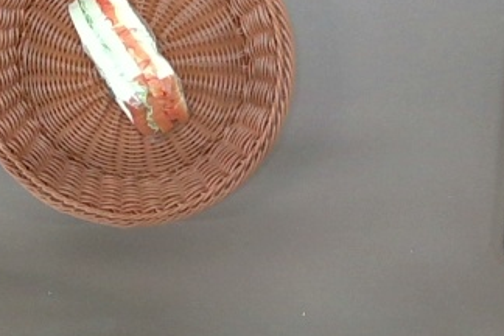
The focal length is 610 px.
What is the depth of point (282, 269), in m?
0.646
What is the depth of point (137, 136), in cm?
58.7
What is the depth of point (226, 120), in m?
0.594
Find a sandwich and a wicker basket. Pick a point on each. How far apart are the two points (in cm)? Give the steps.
Sandwich: pixel (129, 52), depth ≈ 48.6 cm
Wicker basket: pixel (19, 153), depth ≈ 56.2 cm
Offset in the image plane ≈ 13.8 cm
Depth offset = 56.2 - 48.6 = 7.6 cm
Straight-line distance = √(offset in the image plane² + depth offset²) = √(13.8² + 7.6²) = 15.8 cm
